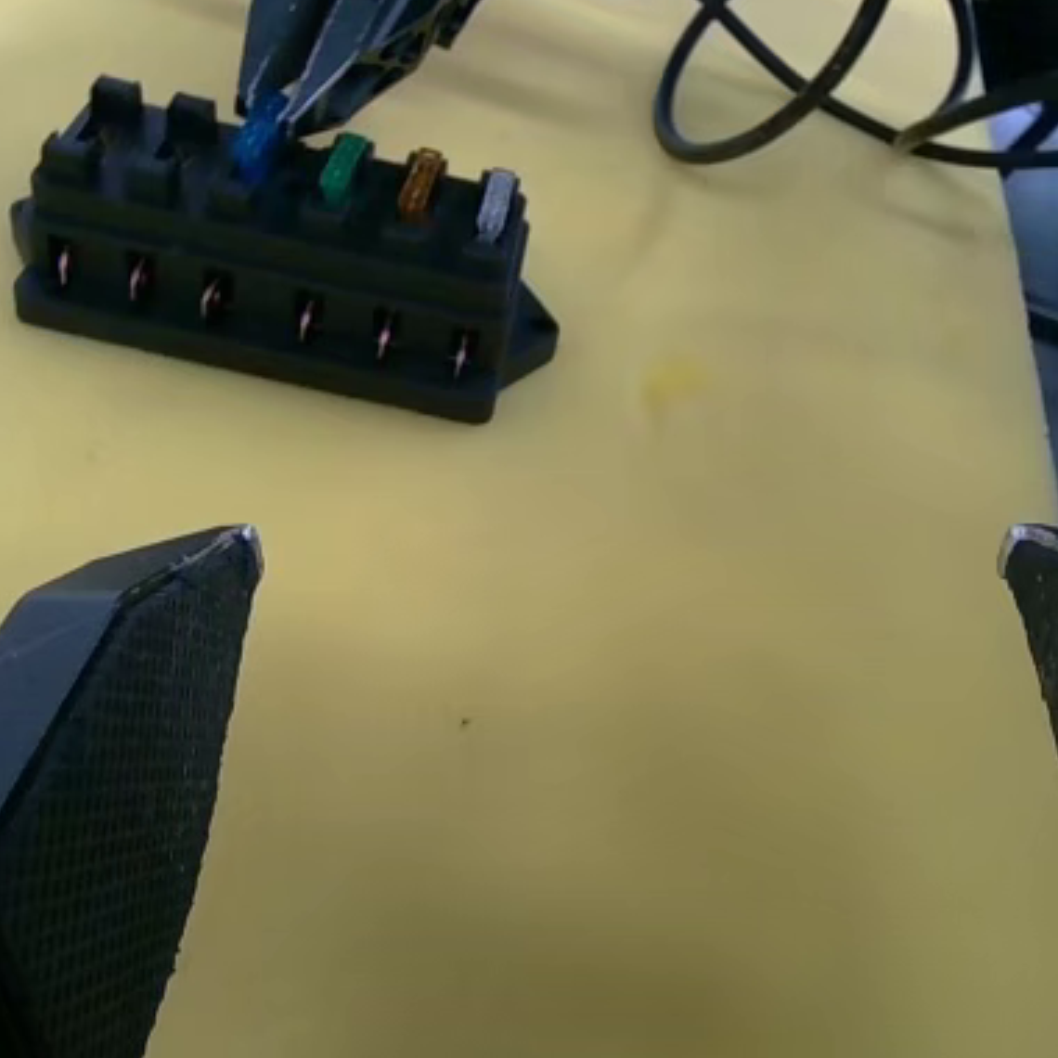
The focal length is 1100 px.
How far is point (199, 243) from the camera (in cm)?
20.7
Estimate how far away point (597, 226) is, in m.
0.280
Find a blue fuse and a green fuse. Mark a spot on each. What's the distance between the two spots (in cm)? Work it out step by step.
Blue fuse: at (260, 137), depth ≈ 20.9 cm
Green fuse: at (352, 146), depth ≈ 21.5 cm
Gap across the image ≈ 1.6 cm
Depth gap = 21.5 − 20.9 = 0.6 cm
Distance = √(gap across the image² + depth gap²) = √(1.6² + 0.6²) = 1.7 cm
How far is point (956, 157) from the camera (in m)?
0.348
